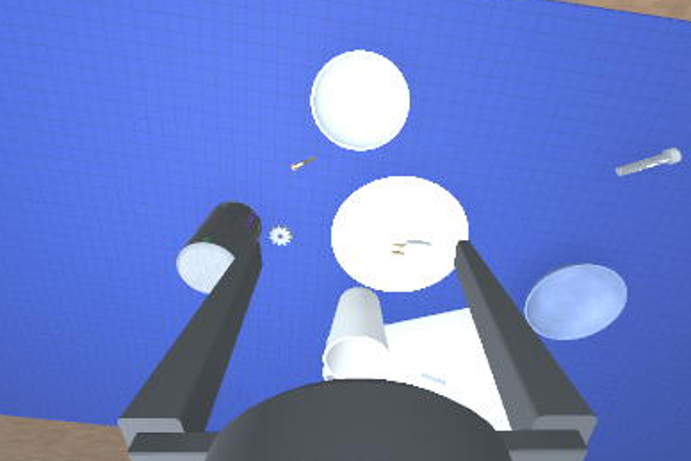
(1) In the end effector's frame, what displacement reaches the cup?
Solution: Left by 0.3 centimetres; down by 27.0 centimetres; forward by 22.7 centimetres
(2) Are the jaws nearer the bowl seen at x=360, y=100 or the charger?
Solution: The bowl
(3) the 3d offset from hand to the spot at pixel x=205, y=25 in hand frame
Solution: Left by 16.9 centimetres; up by 8.5 centimetres; forward by 31.6 centimetres
(4) What is the depth gap between the gripper fingertips and the plate seen at x=392, y=223, along the approach direction only?
Solution: 30.6 centimetres
(5) What lateral offset do the fingertips have to make up to be aligned with the plate seen at x=392, y=223?
Solution: Right by 4.7 centimetres
(6) How far does the hand need to go straight ahead to be even with the spot at pixel x=394, y=40?
Solution: 31.0 centimetres
